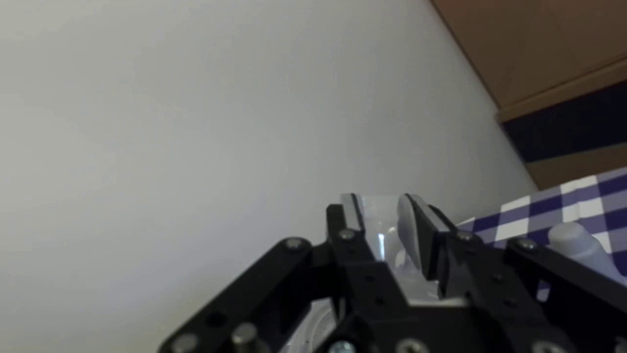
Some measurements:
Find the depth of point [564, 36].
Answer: Approximately 0.966 meters.
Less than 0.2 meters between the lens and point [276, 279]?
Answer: Yes.
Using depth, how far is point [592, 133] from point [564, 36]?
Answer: Approximately 0.290 meters.
